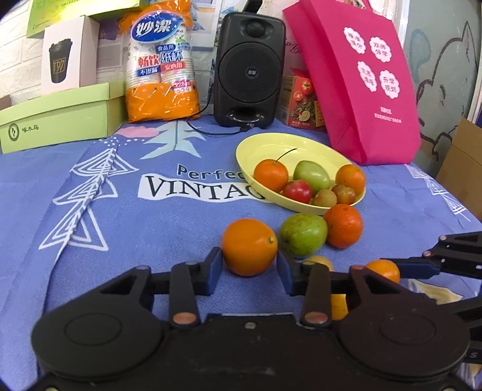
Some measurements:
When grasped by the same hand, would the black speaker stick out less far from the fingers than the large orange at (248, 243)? no
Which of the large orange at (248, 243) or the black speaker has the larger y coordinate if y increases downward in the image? the large orange
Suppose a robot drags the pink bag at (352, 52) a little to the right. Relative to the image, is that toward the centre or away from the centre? away from the centre
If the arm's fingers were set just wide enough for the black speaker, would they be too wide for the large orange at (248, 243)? yes
